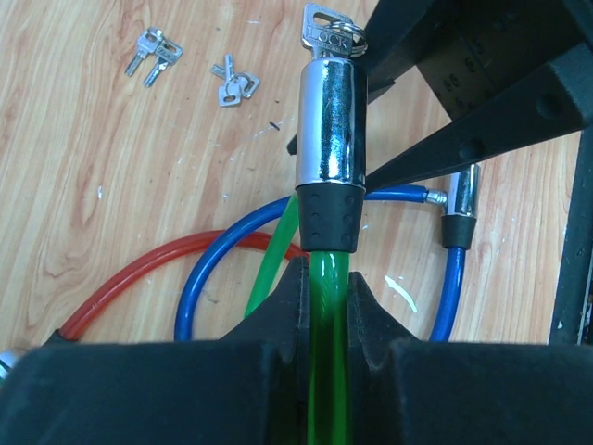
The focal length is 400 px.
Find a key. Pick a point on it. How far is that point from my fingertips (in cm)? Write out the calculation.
Where the fingertips would meet: pixel (334, 276), depth ≈ 14.9 cm
Key: pixel (150, 39), depth ≈ 32.0 cm
Ahead = object depth - fingertip depth = 32.0 - 14.9 = 17.1 cm
Right of the fingertips ≈ -14.9 cm
Down from the fingertips ≈ -16.9 cm
Total distance = √(ahead² + right² + down²) = √(17.1² + (-14.9)² + (-16.9)²) = 28.3 cm
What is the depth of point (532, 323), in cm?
28.7
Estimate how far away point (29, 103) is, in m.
0.316
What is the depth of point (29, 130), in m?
0.314
